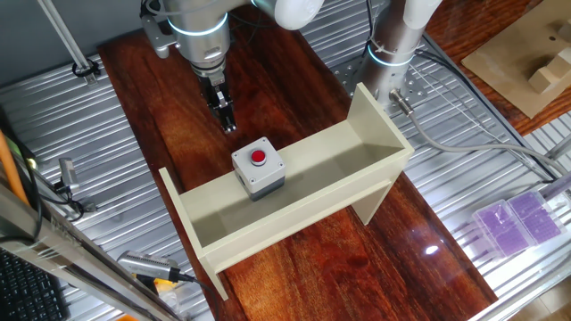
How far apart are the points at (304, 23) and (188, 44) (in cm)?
20.1
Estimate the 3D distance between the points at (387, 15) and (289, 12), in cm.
44.2
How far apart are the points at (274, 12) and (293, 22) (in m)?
0.035
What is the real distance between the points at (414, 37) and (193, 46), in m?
0.562
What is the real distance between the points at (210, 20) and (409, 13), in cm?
47.8
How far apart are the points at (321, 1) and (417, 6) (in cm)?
34.1
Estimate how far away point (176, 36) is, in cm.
70.1
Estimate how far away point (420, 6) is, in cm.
89.0
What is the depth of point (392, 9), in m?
0.948
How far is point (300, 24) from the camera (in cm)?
65.2
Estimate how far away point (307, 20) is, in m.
0.655
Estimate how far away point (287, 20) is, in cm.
63.0
